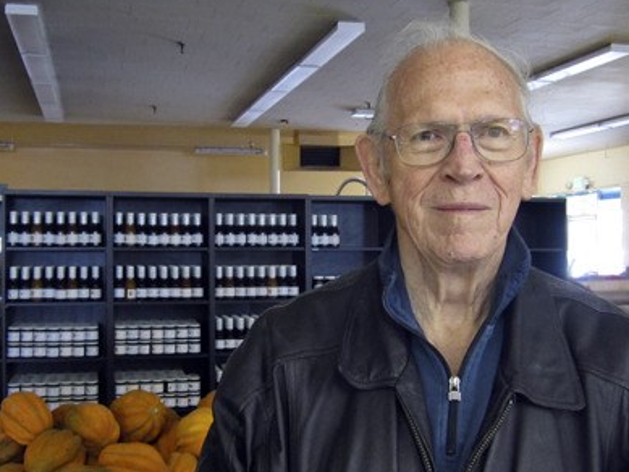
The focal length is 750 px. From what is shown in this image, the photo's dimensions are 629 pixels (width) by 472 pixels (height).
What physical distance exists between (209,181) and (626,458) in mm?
14389

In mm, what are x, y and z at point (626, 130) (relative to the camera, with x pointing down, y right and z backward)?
(-1952, 5745, -14087)

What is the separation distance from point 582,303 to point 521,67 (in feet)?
1.50

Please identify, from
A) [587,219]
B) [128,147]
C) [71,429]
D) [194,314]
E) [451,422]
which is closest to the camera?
[451,422]

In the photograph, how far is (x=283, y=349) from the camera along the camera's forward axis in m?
1.32

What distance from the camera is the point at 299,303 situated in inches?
56.0

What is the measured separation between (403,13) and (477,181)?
20.9ft

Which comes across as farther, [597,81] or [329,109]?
[329,109]

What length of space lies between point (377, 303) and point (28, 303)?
450 centimetres

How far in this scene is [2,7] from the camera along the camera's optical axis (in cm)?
702

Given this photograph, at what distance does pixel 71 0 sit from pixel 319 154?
378cm

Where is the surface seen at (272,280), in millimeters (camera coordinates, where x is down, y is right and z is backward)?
(363, -345, -6118)

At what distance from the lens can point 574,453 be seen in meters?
1.21

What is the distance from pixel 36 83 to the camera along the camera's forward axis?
9.63 meters

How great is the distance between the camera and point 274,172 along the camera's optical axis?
1408 cm

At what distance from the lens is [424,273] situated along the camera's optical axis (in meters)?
1.41

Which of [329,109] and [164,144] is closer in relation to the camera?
[329,109]

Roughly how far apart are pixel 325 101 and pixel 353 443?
10812 mm

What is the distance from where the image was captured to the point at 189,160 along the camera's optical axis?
49.9 ft

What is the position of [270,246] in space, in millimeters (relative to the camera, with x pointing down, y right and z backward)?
(84, -350, -5983)

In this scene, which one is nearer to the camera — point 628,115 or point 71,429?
point 71,429

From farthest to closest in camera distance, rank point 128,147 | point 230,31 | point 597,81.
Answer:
point 128,147
point 597,81
point 230,31

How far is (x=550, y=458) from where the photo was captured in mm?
1193
